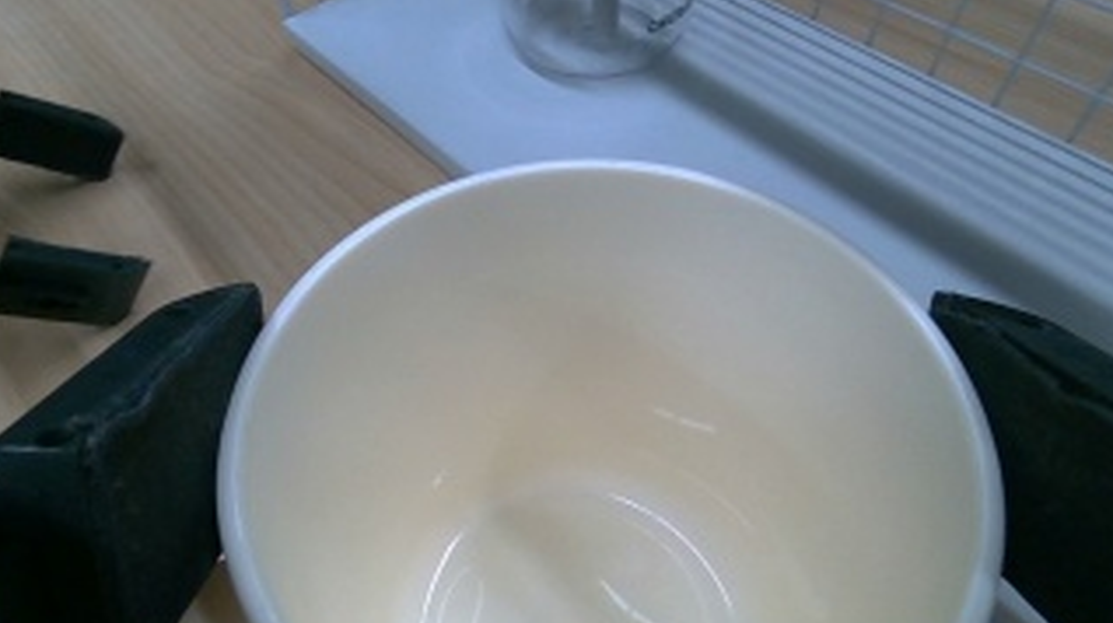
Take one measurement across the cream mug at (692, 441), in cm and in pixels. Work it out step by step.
Physical size ≈ 7.9 cm
Edges: (225, 441), (988, 441)
Size in the image = 988 - 225 = 763 px
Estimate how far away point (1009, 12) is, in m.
0.31
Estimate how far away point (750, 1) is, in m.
0.30
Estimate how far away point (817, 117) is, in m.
0.26
